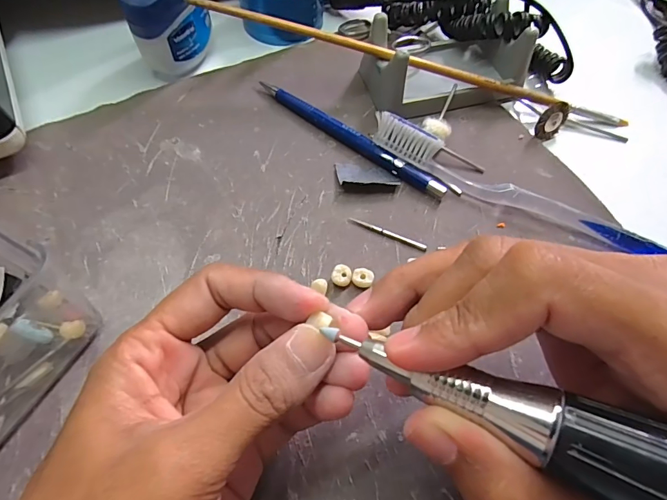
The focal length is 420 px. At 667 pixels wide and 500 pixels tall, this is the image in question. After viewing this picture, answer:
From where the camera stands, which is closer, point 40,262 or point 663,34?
point 40,262

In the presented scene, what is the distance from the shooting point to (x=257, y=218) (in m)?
0.225

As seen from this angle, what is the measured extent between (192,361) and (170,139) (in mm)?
152

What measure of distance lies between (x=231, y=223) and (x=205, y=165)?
4.2 centimetres

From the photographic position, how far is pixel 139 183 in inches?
9.19

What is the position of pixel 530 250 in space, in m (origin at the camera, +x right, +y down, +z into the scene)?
(0.047, 0.000, 0.099)

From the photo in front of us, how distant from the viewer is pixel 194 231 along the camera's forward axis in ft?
0.725

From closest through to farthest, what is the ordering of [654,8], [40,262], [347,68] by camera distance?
[40,262], [347,68], [654,8]

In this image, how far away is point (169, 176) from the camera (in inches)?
9.30

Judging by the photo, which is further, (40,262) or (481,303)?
(40,262)

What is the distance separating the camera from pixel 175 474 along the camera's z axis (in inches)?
4.18

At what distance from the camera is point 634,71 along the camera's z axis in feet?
0.970

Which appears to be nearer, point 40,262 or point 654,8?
point 40,262

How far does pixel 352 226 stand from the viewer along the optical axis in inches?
8.82

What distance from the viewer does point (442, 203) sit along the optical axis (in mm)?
233

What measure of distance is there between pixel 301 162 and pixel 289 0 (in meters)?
0.124

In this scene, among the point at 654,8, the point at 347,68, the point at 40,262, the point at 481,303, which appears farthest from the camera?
the point at 654,8

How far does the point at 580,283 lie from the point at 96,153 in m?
0.251

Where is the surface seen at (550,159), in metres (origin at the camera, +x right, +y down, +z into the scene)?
(0.128, -0.054, 0.246)

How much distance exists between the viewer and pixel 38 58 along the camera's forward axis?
0.917ft

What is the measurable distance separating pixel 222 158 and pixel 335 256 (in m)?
0.091

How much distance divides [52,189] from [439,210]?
0.213 metres

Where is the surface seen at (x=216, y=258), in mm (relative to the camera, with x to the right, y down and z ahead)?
(-59, 4, 214)
